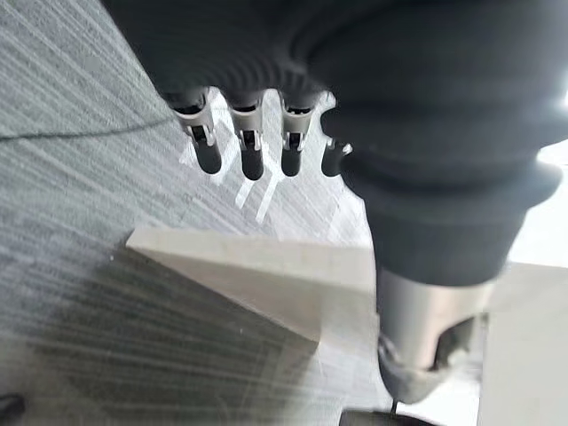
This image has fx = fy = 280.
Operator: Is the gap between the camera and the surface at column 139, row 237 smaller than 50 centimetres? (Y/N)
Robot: N.
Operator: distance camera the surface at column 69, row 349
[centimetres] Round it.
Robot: 63 centimetres.
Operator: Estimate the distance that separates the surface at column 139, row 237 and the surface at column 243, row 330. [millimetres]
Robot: 539 millimetres.
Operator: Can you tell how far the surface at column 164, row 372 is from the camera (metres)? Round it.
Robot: 0.80 metres.
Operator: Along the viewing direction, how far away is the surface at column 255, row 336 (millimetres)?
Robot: 1087 millimetres.
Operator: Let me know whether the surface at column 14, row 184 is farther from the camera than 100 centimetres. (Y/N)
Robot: N.
